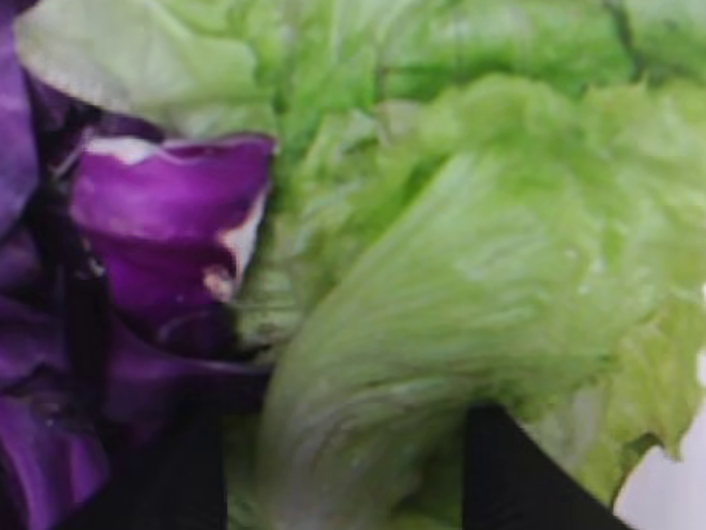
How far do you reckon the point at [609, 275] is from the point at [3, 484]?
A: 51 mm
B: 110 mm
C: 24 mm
B
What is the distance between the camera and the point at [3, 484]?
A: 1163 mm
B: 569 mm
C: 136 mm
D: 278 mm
C
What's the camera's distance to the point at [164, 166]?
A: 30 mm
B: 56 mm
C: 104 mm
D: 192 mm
C
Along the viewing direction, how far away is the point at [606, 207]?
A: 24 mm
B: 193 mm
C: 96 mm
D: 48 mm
C
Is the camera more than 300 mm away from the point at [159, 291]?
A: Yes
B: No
B
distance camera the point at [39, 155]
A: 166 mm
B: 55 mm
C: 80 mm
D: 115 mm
D
